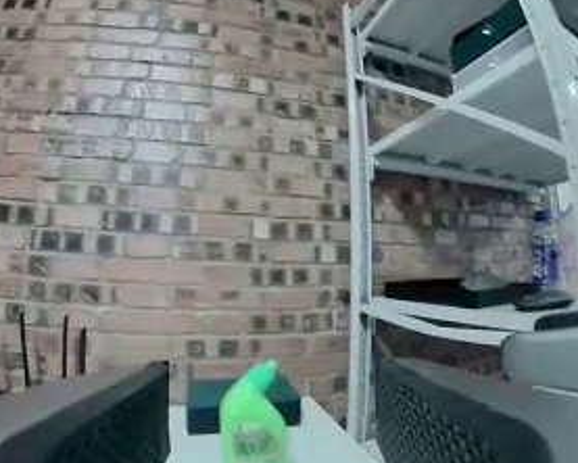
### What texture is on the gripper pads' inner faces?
A grid of small bumps or dimples

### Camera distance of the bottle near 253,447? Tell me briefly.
Approximately 35.0 cm.

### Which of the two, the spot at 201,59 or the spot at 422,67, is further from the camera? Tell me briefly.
That's the spot at 422,67.

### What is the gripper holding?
The gripper isn't holding anything; its fingers are open.

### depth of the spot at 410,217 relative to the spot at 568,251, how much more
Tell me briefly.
The spot at 410,217 sits 30.4 cm further back.

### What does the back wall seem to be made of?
Brick

